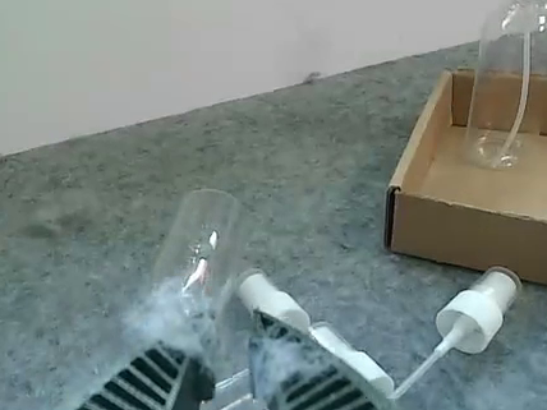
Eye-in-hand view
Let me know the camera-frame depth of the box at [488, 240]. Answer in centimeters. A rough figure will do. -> roughly 29 cm
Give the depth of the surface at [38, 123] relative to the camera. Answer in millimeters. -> roughly 443 mm
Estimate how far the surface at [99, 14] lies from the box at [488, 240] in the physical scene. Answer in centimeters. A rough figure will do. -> roughly 31 cm
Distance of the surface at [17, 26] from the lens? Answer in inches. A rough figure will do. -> roughly 16 in
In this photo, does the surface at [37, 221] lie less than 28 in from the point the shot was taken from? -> yes
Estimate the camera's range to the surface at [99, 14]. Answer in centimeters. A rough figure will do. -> roughly 42 cm
